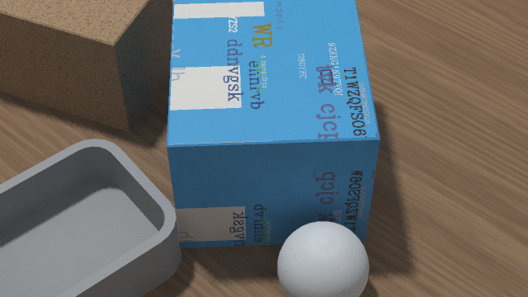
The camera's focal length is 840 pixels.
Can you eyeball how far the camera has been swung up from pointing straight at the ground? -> Approximately 41 deg
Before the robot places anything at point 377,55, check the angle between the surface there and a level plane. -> Approximately 0 deg
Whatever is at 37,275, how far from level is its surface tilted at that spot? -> Approximately 0 deg
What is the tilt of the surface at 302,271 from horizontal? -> Approximately 48 deg
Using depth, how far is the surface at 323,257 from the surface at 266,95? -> Approximately 3 in
